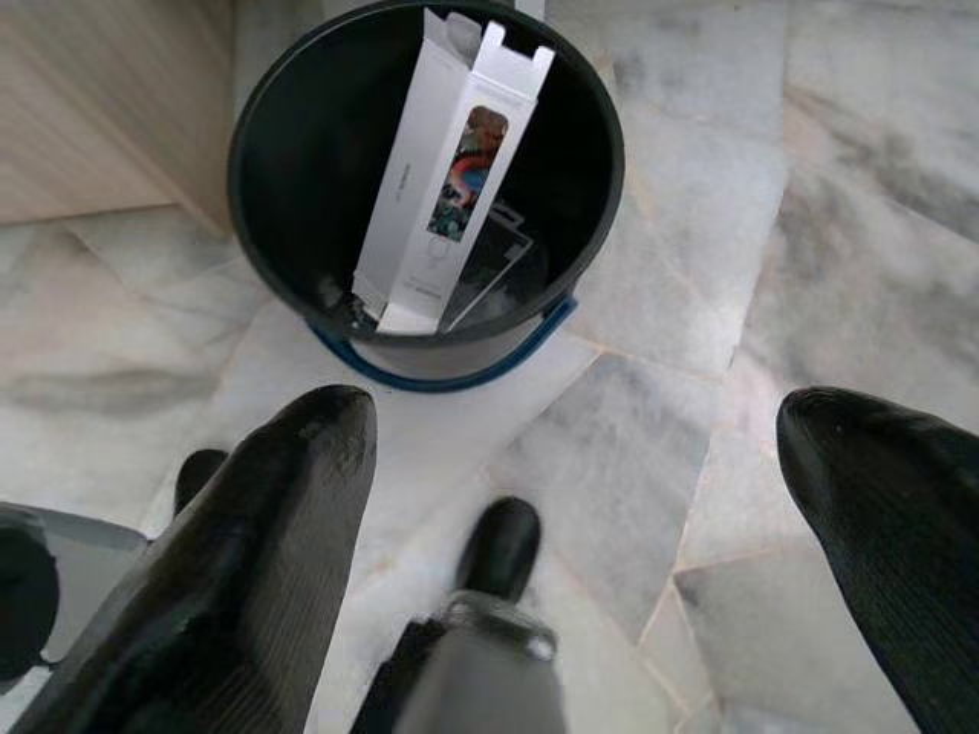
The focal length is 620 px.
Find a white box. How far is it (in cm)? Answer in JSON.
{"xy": [470, 103], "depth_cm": 47.8}
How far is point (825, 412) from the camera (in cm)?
8.6
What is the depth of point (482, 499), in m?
0.647
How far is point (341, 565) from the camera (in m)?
0.087
